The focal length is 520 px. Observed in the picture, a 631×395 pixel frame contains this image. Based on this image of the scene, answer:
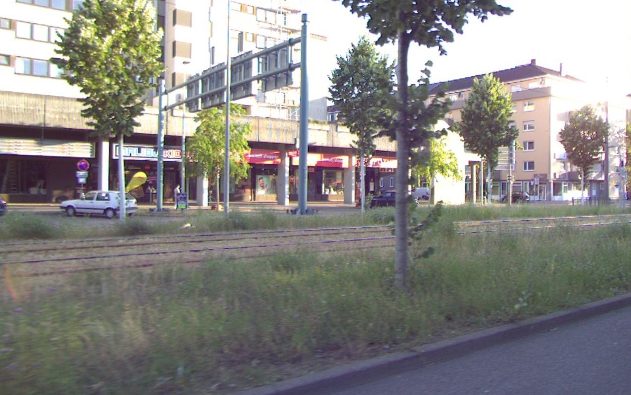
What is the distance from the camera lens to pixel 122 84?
49.7ft

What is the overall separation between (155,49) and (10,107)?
1999 cm

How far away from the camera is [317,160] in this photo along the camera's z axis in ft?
148

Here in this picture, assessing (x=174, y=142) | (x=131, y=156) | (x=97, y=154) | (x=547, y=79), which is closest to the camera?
(x=97, y=154)

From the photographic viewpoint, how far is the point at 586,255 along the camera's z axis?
736 cm

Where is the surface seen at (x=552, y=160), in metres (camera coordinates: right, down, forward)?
(33.12, -5.01, 71.84)

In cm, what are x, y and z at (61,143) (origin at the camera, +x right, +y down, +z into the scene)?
(-1619, -333, 3348)

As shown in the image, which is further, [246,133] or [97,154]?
[246,133]

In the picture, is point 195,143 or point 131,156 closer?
point 195,143

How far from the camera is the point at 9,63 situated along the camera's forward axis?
4137cm

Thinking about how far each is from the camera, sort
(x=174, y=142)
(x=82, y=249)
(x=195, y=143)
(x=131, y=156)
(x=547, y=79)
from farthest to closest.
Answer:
(x=547, y=79)
(x=131, y=156)
(x=174, y=142)
(x=195, y=143)
(x=82, y=249)

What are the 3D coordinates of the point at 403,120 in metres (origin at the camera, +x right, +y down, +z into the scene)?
(1.04, -0.88, 6.17)

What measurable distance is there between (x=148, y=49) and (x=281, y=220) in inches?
255

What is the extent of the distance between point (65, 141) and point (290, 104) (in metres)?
36.2

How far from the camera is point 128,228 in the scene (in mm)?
13871

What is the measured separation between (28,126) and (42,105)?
7159mm

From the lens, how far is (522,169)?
73.9 m

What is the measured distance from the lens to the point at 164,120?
35.6m

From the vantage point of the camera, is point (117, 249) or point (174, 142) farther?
point (174, 142)

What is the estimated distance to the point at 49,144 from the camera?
33.0 metres

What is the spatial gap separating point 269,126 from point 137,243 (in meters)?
29.9

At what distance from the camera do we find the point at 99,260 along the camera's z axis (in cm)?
861

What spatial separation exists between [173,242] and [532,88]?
70.9 metres
